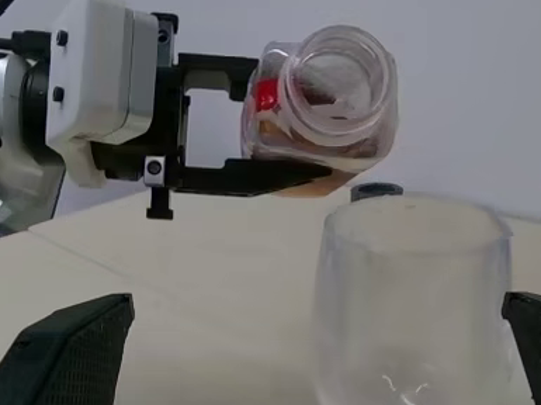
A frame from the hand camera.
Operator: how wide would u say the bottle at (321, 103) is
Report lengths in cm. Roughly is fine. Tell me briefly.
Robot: From the image, the width of the bottle at (321, 103) is estimated at 6 cm.
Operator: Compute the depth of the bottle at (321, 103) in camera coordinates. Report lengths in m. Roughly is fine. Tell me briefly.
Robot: The bottle at (321, 103) appears at a camera distance of 0.21 m.
